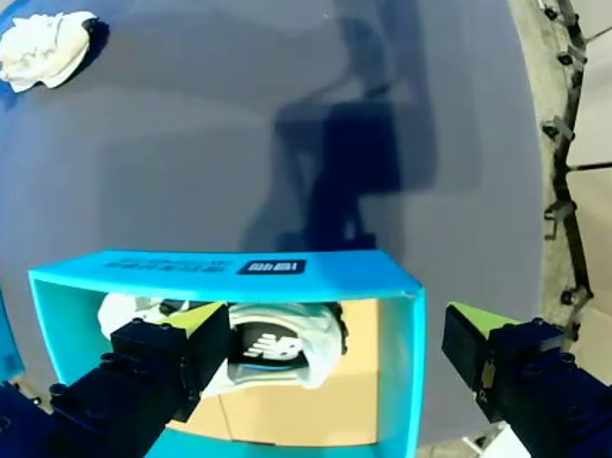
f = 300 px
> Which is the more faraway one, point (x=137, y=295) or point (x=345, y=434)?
point (x=345, y=434)
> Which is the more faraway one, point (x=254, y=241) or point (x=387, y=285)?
point (x=254, y=241)
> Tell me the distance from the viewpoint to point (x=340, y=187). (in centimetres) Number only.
32.4
